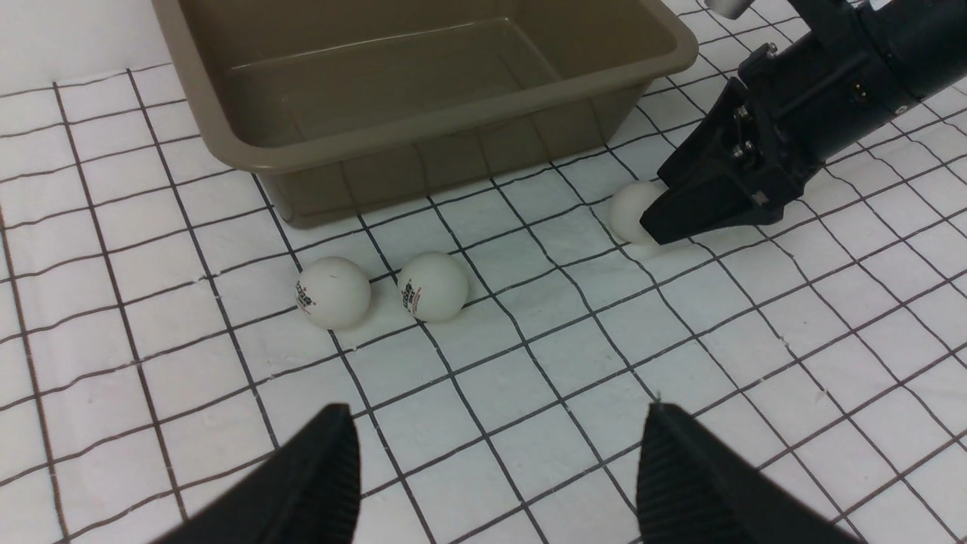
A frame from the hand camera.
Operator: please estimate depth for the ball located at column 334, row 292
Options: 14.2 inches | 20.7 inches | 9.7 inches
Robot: 14.2 inches
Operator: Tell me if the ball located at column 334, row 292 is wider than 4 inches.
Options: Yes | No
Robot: No
